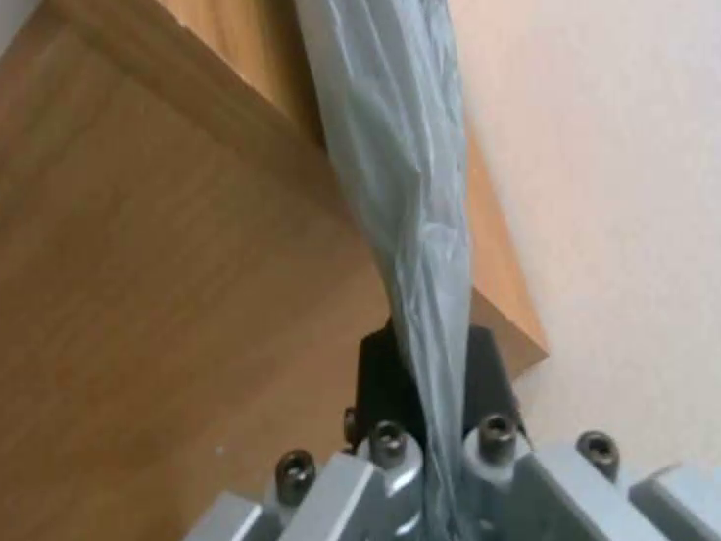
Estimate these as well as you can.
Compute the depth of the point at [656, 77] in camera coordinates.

I'd estimate 33 centimetres.

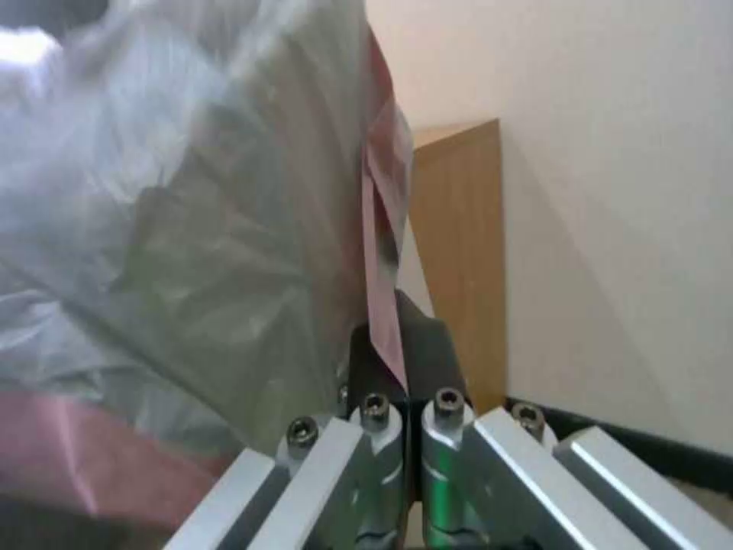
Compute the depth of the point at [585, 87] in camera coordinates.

I'd estimate 54 centimetres.

